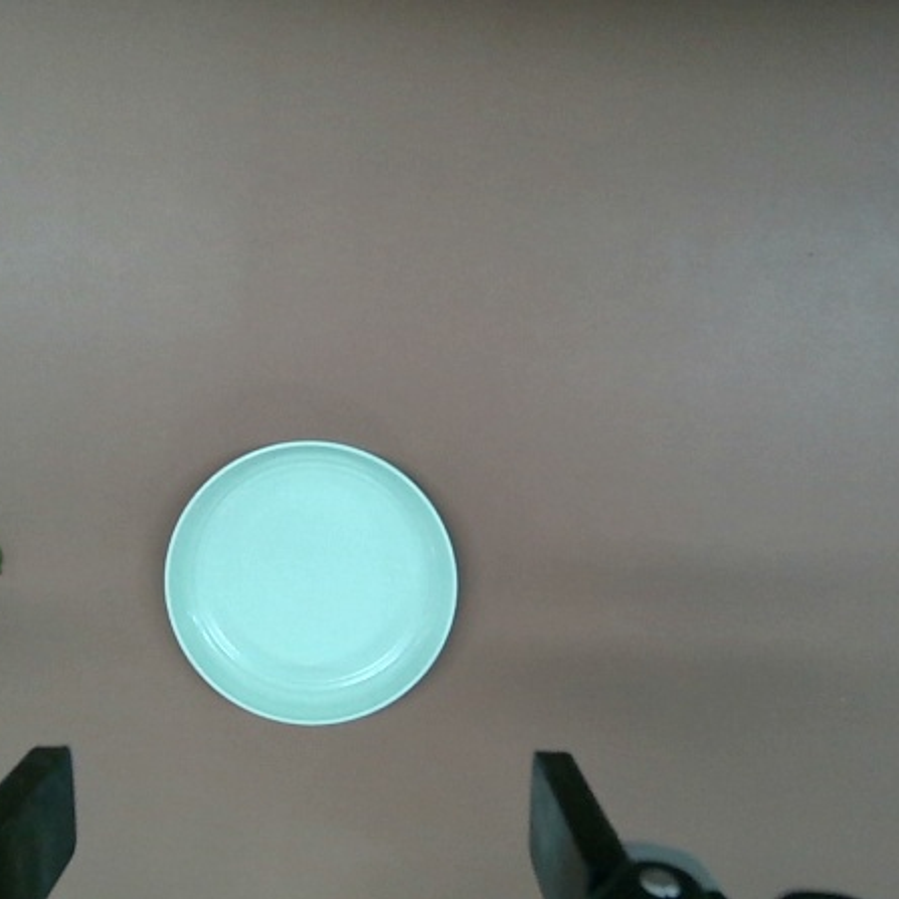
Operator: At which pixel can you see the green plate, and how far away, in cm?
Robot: (x=310, y=584), 55 centimetres
